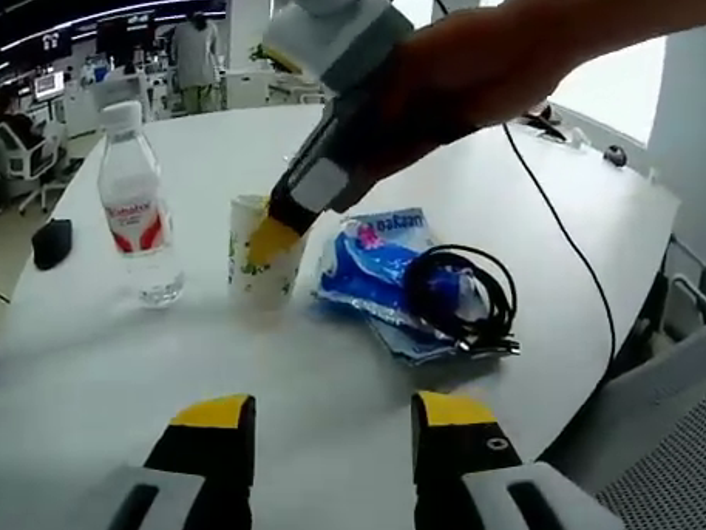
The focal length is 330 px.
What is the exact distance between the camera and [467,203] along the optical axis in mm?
501

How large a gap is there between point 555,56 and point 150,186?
27.2 centimetres

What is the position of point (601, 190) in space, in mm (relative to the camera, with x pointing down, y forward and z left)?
(-206, 728, -732)

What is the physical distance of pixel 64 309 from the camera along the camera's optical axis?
0.227 metres

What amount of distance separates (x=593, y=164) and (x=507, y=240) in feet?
3.543

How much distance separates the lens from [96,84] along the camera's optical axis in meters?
1.583

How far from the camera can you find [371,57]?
14.6 cm

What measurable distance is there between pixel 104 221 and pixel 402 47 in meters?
0.439

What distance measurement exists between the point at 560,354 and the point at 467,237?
20.1 centimetres

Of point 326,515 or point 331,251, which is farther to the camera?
point 331,251

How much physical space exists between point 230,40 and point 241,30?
29.3 cm

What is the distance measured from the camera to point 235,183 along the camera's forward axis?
48.0 centimetres

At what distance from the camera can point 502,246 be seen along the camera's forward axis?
40.0cm

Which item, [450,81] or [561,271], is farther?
[561,271]

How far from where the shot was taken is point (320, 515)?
0.479 feet

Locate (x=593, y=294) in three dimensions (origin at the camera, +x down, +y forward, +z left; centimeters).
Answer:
(4.0, 33.4, -31.1)

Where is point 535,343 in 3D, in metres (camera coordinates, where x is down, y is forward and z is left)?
(0.075, 0.267, -0.173)

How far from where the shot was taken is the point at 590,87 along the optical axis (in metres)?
1.754

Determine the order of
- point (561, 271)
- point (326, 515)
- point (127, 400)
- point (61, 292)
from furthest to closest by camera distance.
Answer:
point (561, 271) → point (61, 292) → point (127, 400) → point (326, 515)

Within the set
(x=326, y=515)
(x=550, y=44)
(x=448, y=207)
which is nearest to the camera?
(x=550, y=44)

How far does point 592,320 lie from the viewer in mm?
295

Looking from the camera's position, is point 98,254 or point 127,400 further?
point 98,254

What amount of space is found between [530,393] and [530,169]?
0.708m
